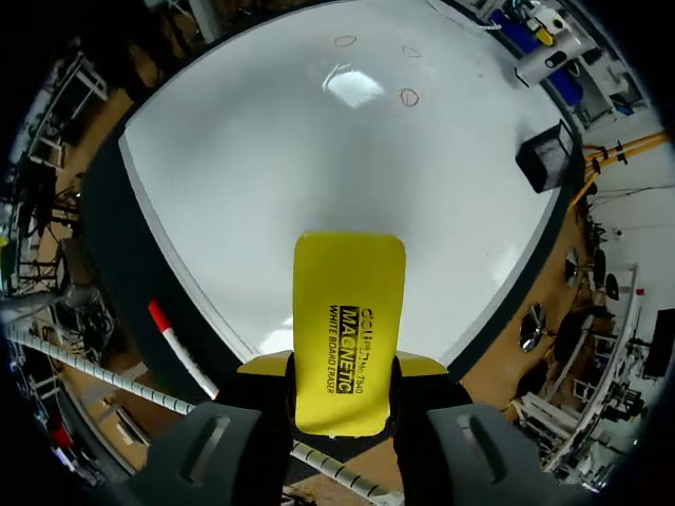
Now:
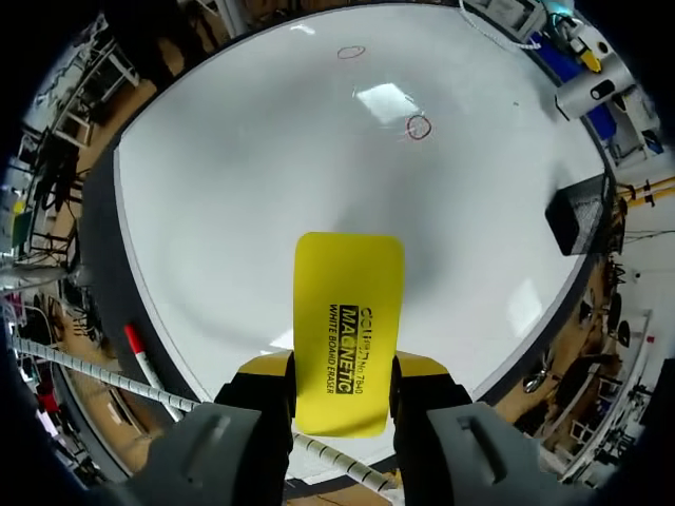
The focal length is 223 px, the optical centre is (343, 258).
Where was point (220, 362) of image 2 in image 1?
[267, 306]
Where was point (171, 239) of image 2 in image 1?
[206, 200]
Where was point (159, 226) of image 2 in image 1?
[190, 191]
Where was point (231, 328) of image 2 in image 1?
[278, 268]
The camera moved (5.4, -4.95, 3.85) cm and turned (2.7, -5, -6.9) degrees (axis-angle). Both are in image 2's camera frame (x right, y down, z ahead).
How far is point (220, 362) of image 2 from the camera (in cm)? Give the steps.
Match in image 1: (267, 306)
Lens distortion: too large to triangulate
Depth by eye ≈ 17.1 cm
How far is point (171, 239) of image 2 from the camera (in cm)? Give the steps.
Match in image 1: (206, 200)
Lens distortion: too large to triangulate
Depth by eye ≈ 17.7 cm
